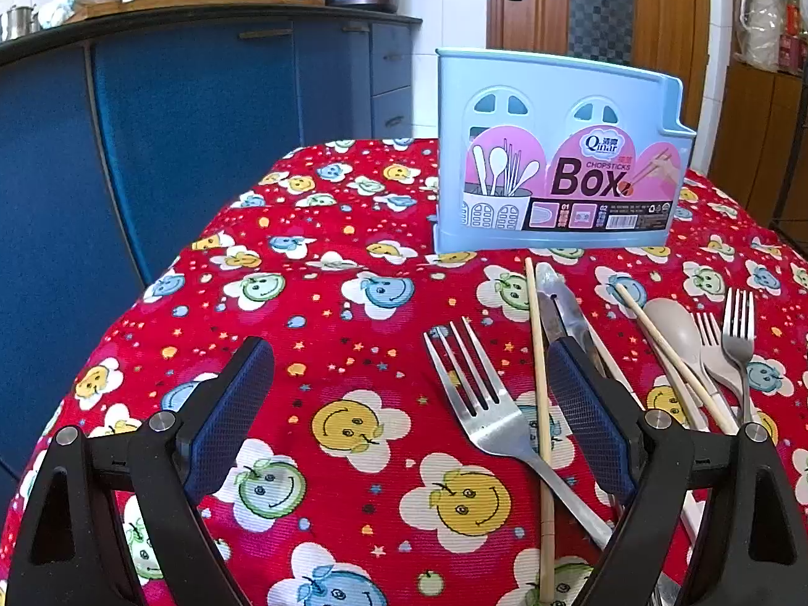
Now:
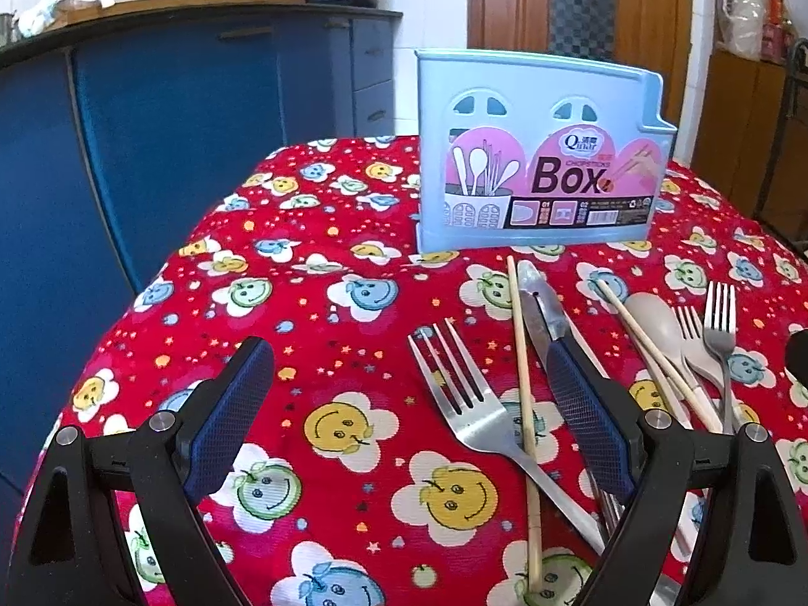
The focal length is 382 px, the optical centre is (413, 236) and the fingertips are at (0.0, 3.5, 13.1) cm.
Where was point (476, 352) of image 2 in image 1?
[492, 353]
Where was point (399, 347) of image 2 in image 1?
[413, 345]
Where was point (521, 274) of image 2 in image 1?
[539, 276]
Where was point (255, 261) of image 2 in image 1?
[269, 257]
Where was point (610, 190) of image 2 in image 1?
[630, 194]
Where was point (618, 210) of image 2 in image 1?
[637, 215]
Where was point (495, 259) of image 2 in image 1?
[514, 260]
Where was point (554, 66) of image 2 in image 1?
[575, 66]
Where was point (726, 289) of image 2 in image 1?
[745, 297]
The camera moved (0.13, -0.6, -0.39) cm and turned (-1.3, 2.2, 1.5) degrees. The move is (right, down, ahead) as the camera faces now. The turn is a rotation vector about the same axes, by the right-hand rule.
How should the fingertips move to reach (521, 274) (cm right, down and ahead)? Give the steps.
Match in image 1: (539, 276)
Lens distortion: small
With the camera's turn undone = (539, 276) rotated by (1.3, -2.2, -1.5) degrees = (524, 264)
Parallax in y = 264 - 274 = -10 px
Pixels from centre = 264 - 236 = 28 px
Depth = (focal length * move down - pixels from centre * move ahead) / parallax = (382 * (-0.6) - 28 * (-0.39)) / (-10) = (-229.2 - (-10.92)) / (-10) = -218.28 / (-10) = 21.8 cm
Right of the camera = (x - centre x) * depth / focal length = (521 - 413) * 21.8 / 382 = 6.2 cm
Down from the camera = (y - centre y) * depth / focal length = (274 - 236) * 21.8 / 382 = 2.2 cm
Offset = (right, down, depth) - fingertips = (6.2, 2.2, 21.8) - (0.0, 3.5, 13.1) = (6.2, -1.3, 8.7) cm
Would the fingertips close on that exact spot? no
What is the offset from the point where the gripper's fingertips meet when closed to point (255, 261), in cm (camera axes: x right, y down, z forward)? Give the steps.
Match in image 1: (269, 257)
Lens distortion: small
With the camera's turn undone = (269, 257) rotated by (1.3, -2.2, -1.5) degrees = (253, 253)
Parallax in y = 253 - 261 = -8 px, too small to triangulate
Estimated depth: about 26.2 cm
Right of the camera: about -11.5 cm
Down from the camera: about 1.8 cm
Offset = (right, down, depth) - fingertips = (-11.5, 1.8, 26.2) - (0.0, 3.5, 13.1) = (-11.5, -1.7, 13.1) cm
Would the fingertips close on that exact spot? no
